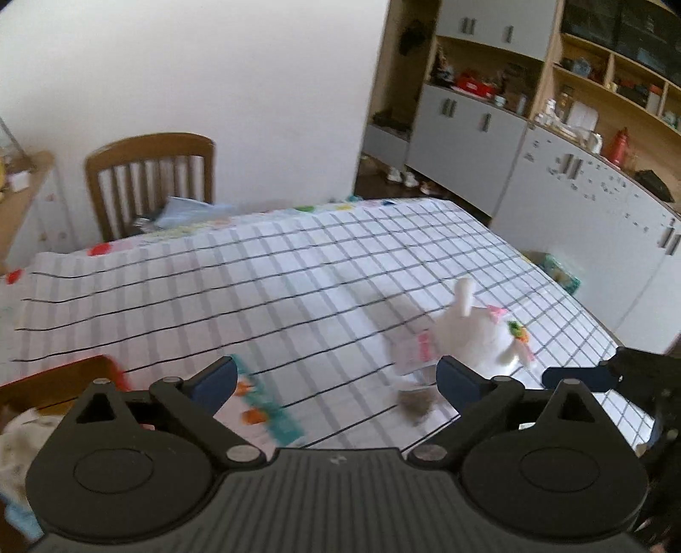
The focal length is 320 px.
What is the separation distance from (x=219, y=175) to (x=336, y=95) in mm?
578

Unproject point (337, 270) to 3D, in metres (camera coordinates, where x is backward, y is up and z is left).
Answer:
(-0.473, 0.019, 0.001)

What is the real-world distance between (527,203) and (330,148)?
4.737 feet

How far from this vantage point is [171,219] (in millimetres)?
822

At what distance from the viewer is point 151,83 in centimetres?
74.7

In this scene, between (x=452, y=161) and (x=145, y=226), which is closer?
(x=145, y=226)

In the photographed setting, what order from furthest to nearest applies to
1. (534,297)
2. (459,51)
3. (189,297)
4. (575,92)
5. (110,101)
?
1. (459,51)
2. (575,92)
3. (110,101)
4. (534,297)
5. (189,297)

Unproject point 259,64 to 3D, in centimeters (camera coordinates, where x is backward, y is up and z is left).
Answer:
(-91.3, 78.0, 27.7)

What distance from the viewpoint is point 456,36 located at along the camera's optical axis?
70.00 inches

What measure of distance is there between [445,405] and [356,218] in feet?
1.281

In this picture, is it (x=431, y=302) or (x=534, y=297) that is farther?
(x=534, y=297)

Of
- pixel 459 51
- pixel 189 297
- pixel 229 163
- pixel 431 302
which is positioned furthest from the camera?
pixel 459 51

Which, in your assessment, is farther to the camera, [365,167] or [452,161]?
[365,167]

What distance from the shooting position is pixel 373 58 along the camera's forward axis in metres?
1.113

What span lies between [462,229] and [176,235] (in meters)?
0.566

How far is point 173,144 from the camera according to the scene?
833 millimetres

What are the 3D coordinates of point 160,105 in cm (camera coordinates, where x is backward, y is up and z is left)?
(-81.7, 59.3, 59.1)

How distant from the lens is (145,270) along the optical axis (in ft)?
1.322

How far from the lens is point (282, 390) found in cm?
31.1

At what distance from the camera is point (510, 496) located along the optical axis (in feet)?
0.129

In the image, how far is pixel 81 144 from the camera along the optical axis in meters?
0.717

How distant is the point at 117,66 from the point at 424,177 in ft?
8.404

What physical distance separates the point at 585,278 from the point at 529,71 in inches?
62.26
